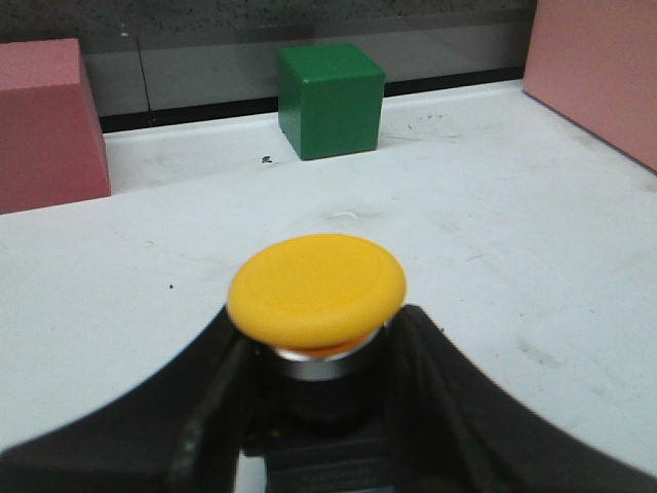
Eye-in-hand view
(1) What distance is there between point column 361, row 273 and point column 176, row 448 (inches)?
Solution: 2.1
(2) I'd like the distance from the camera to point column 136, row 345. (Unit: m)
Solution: 0.183
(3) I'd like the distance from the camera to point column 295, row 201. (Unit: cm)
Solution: 25.9
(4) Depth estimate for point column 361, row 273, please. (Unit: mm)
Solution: 105
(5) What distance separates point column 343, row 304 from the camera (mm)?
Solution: 97
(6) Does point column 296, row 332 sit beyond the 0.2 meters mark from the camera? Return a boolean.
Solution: false
